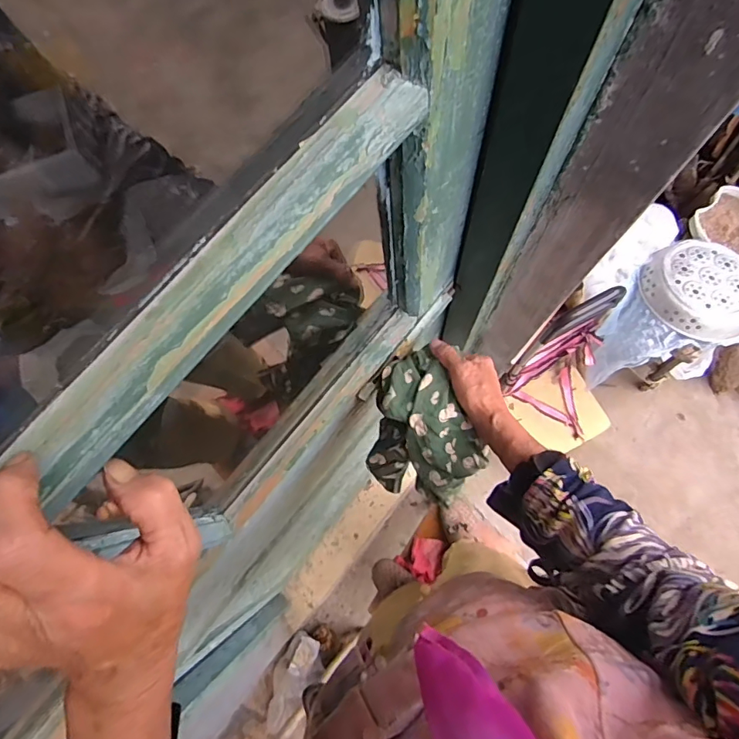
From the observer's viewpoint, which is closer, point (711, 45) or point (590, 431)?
point (711, 45)

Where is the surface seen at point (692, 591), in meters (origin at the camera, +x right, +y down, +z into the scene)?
(0.227, 0.155, 0.331)

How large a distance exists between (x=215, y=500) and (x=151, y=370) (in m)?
0.364

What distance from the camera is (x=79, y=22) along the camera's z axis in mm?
1941

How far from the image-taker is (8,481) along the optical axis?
186 millimetres

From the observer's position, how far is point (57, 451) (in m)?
0.209

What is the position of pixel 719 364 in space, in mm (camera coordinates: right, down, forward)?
(1250, -18, 1666)

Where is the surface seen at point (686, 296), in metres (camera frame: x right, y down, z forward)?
(0.795, -0.184, 1.169)

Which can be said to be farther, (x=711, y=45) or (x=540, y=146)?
(x=540, y=146)

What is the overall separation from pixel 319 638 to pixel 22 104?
2072 millimetres

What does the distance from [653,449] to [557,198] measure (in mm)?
1683

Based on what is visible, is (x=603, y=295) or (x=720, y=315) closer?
(x=603, y=295)

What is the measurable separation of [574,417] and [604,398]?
11.10 inches

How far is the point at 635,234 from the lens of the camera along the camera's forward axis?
121.0 cm

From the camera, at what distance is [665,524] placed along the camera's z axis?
171.7 centimetres

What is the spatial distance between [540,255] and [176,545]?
45.7 cm

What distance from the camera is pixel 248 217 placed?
224mm

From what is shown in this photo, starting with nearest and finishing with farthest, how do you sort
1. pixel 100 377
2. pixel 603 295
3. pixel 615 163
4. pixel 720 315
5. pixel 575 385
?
1. pixel 100 377
2. pixel 615 163
3. pixel 603 295
4. pixel 720 315
5. pixel 575 385

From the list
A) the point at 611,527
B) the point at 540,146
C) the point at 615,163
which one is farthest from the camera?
the point at 611,527

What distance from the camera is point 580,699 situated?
243 mm

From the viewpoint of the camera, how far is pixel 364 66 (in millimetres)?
230

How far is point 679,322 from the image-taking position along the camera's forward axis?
1179 mm

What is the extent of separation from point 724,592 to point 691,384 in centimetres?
175.4
